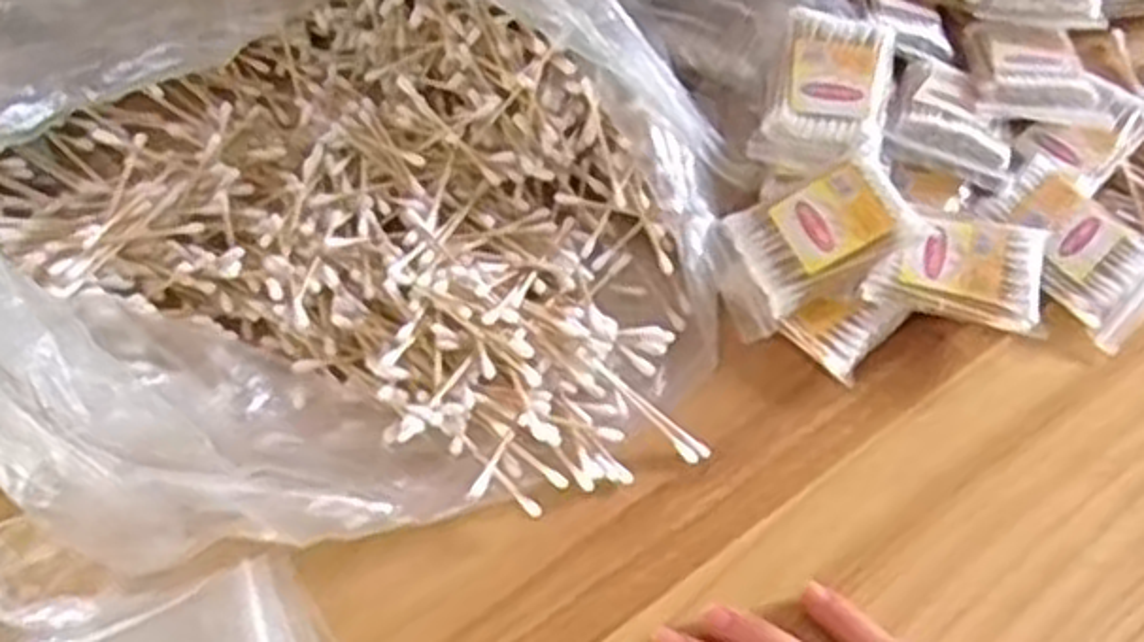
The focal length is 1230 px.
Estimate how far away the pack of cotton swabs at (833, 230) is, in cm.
55.7
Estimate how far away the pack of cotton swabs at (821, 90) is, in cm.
59.5
